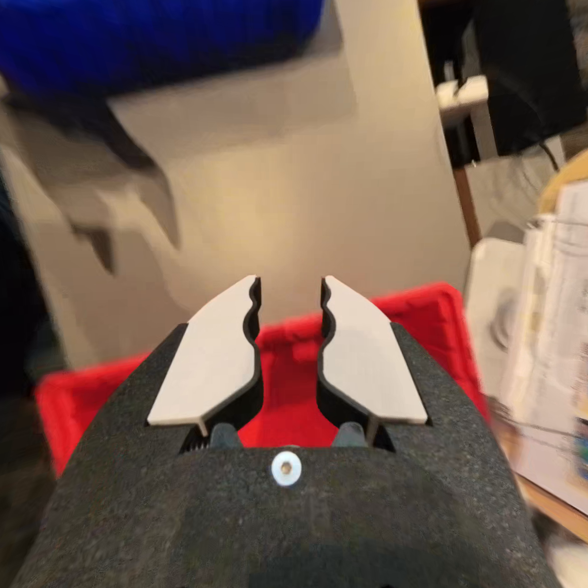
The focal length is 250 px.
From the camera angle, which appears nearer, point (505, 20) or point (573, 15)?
point (505, 20)

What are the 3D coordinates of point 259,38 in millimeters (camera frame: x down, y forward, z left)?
(-332, 320, 45)

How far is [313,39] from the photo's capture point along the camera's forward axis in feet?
1.10

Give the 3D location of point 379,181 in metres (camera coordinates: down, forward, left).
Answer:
(-0.160, 0.350, -0.121)

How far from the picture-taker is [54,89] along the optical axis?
12.22 inches

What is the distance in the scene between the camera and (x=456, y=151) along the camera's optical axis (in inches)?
15.79

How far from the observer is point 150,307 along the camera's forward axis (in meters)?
0.33

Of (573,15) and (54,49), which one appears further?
(573,15)

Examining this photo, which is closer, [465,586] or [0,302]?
[465,586]

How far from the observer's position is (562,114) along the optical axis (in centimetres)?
31.8

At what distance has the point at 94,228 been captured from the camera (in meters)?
0.32

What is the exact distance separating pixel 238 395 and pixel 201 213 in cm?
31.7

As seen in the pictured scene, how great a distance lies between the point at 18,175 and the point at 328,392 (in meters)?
0.47

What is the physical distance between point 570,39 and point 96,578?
0.57 m

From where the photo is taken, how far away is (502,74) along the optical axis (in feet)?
1.18

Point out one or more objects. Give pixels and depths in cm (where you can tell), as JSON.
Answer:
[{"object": "blurred blue bin", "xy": [127, 41], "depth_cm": 28.0}, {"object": "red bin", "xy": [423, 305]}]

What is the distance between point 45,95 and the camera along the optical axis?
31.0 centimetres

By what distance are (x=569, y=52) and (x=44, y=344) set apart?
33.85 inches
